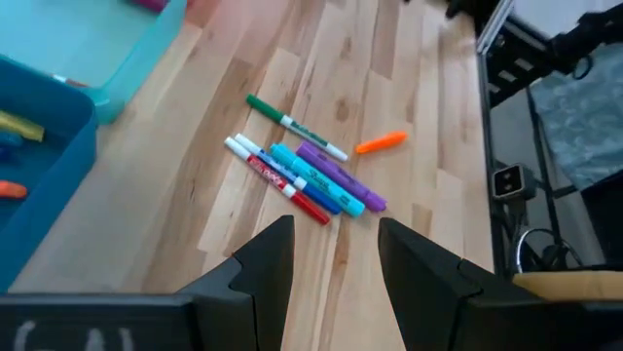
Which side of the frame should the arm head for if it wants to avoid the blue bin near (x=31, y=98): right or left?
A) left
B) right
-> B) right
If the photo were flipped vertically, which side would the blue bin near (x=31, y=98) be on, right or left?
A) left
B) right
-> A) left
